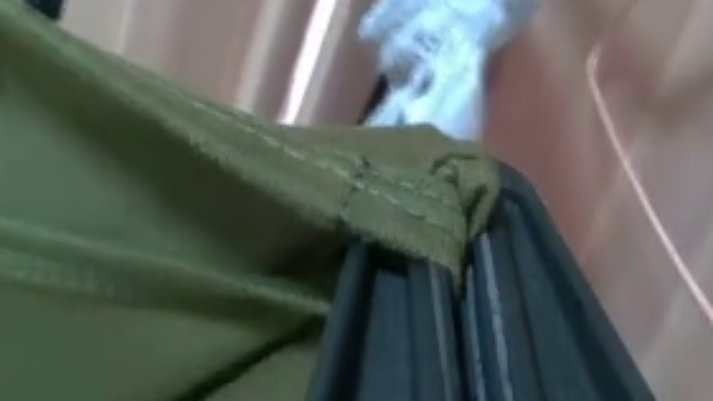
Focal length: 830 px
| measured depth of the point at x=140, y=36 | 0.72 m |
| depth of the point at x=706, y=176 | 0.55 m |
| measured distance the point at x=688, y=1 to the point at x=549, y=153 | 0.14 m |
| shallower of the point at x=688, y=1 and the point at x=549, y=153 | the point at x=688, y=1 |
